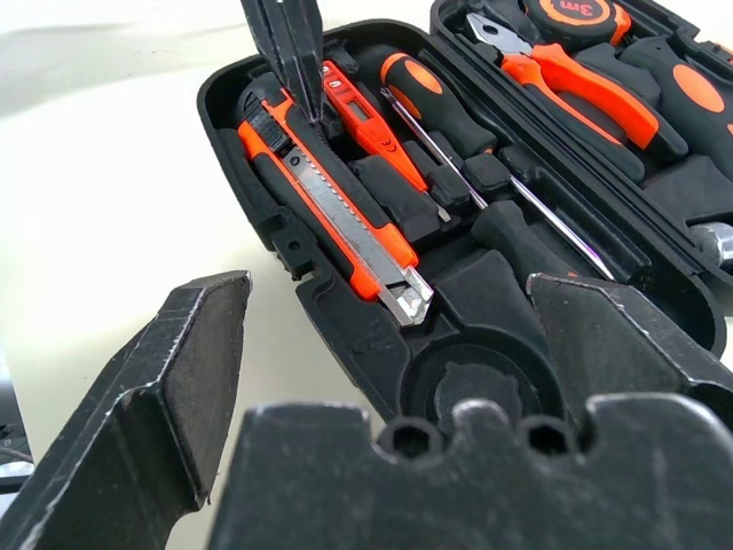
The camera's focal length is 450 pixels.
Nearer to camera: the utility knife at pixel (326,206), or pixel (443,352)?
Pixel (443,352)
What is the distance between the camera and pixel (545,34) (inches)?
About 11.0 in
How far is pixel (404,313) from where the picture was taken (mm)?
About 181 mm
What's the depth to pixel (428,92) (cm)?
About 24.0 cm
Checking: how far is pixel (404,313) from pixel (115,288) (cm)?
About 13.0 cm
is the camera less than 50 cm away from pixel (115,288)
Yes
